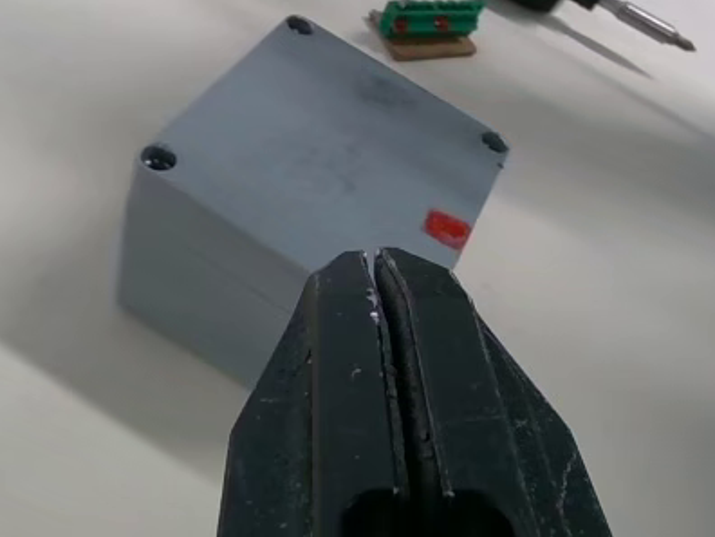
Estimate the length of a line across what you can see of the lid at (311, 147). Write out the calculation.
True span ≈ 6.6 cm
Endpoints: (211, 88), (461, 237)
Apparent span = √((461 - 211)² + (237 - 88)²) = 291 px
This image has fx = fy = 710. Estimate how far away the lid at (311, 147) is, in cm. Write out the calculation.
Depth = focal length · true span / apparent span = 710 · 6.6 / 291 = 16.1 cm
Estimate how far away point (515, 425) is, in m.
0.064
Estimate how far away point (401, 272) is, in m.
0.083
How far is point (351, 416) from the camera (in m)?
0.062
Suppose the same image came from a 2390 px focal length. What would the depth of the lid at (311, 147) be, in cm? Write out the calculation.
Depth = focal length · true span / apparent span = 2390 · 6.6 / 291 = 54.2 cm
